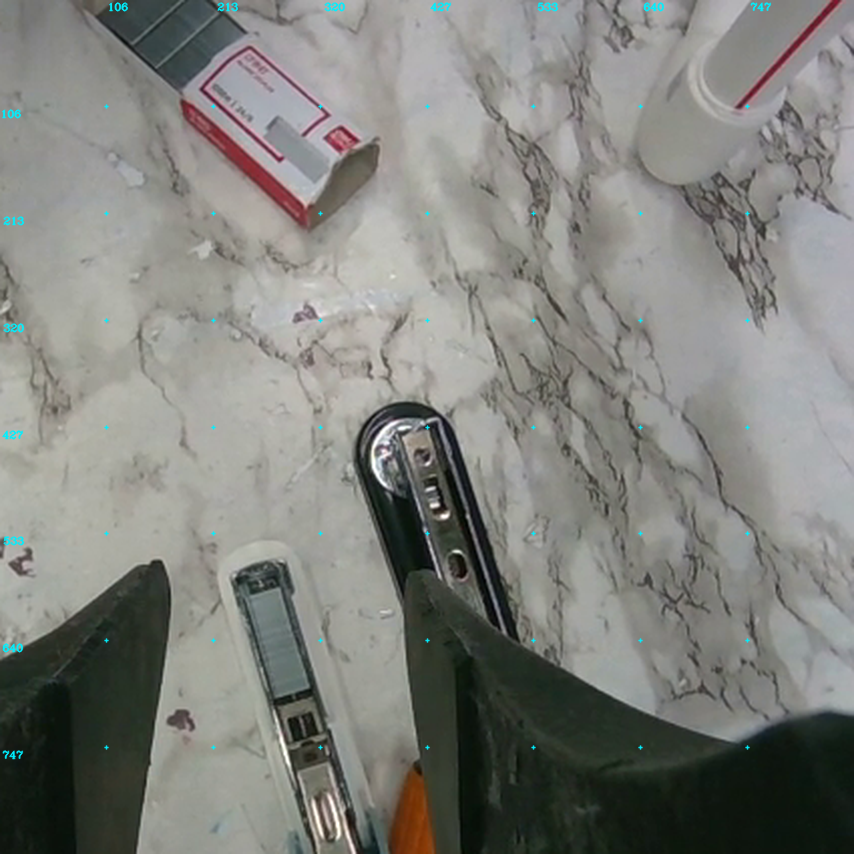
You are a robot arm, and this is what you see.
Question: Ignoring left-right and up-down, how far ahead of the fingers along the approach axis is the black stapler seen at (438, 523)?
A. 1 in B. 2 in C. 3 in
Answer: C

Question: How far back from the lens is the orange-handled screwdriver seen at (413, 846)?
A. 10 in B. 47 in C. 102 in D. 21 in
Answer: A

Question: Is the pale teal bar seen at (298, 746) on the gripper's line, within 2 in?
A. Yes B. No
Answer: B

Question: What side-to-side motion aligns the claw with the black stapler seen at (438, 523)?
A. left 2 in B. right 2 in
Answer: B

